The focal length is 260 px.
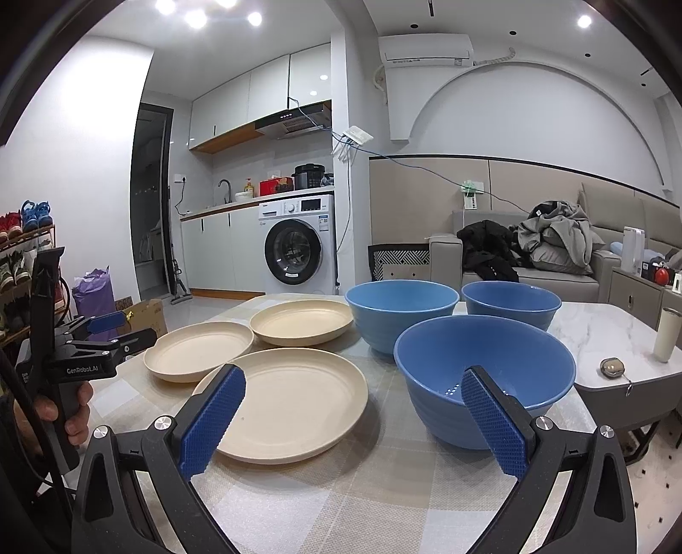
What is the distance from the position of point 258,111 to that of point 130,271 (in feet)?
6.38

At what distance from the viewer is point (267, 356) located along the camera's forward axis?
37.6 centimetres

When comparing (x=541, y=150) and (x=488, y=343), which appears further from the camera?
(x=541, y=150)

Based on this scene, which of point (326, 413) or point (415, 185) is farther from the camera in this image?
point (415, 185)

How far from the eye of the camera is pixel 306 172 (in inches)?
86.91

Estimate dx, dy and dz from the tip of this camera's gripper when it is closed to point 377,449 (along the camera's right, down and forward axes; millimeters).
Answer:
(22, 115, 92)

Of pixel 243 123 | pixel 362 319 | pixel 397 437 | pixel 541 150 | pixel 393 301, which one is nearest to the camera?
pixel 397 437

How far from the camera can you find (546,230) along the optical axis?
4.860 ft

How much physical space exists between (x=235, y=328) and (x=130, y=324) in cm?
131.1

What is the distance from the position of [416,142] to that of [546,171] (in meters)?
1.31

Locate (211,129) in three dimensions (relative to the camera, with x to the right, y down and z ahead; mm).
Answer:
(-1654, -1923, 2280)

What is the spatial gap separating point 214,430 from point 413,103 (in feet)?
8.91

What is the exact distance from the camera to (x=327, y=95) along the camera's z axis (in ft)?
6.04

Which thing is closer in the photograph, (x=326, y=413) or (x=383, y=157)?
(x=326, y=413)

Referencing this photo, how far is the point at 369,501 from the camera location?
16.5 centimetres

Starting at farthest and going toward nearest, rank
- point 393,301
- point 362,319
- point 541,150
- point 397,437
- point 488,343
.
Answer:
point 541,150 > point 393,301 > point 362,319 > point 488,343 > point 397,437

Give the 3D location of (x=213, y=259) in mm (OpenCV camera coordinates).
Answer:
(-1518, -375, 2540)

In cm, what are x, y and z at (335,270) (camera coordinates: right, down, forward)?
(-13.7, -18.4, 205.6)

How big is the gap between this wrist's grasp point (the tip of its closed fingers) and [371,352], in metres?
0.29

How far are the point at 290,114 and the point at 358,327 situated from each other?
245.8 cm

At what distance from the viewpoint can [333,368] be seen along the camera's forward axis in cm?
35.2

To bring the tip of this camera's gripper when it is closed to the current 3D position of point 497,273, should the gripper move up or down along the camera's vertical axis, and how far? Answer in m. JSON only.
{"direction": "up", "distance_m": 0.163}

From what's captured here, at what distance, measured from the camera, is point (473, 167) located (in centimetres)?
201.2

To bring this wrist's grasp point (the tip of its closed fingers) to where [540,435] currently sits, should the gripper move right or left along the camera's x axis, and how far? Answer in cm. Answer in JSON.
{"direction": "right", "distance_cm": 5.8}

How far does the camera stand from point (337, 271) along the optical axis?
2.06 meters

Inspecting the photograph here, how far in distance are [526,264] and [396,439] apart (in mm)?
1863

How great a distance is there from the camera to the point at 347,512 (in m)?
0.15
